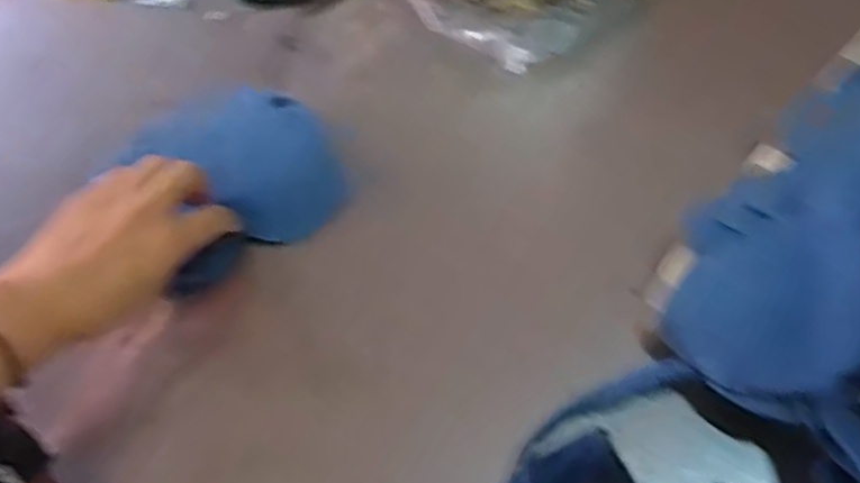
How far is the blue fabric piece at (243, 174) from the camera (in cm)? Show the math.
Edge pixels: (170, 284), (349, 193)
Real span ≈ 14.0 cm
Apparent span = √((349 − 170)² + (284 − 193)²) = 201 px
Focal length ≈ 780 px
Distance = focal length × real span / apparent span = 780 × 14.0 / 201 = 54.3 cm
